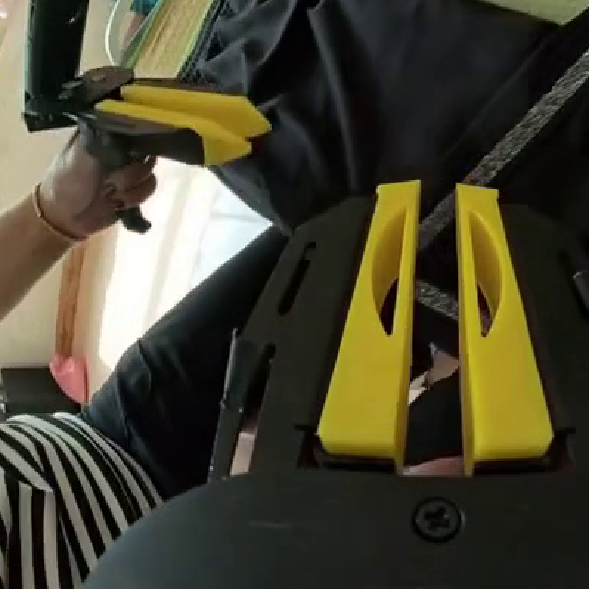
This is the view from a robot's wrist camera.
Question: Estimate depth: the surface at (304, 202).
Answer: 28.1 cm.

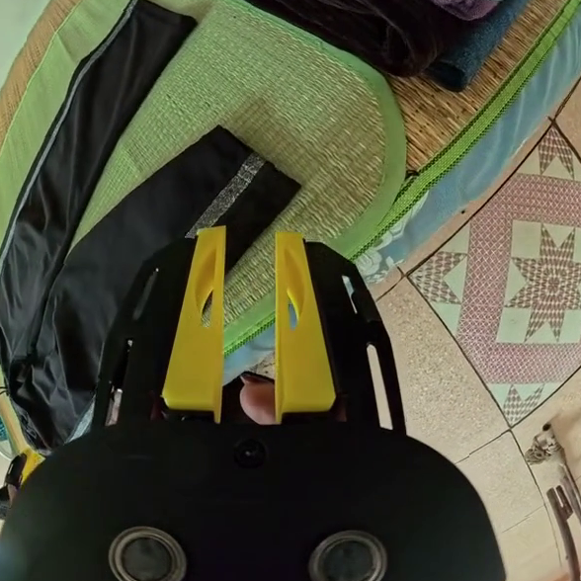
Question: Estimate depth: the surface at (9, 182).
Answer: 31.4 cm.

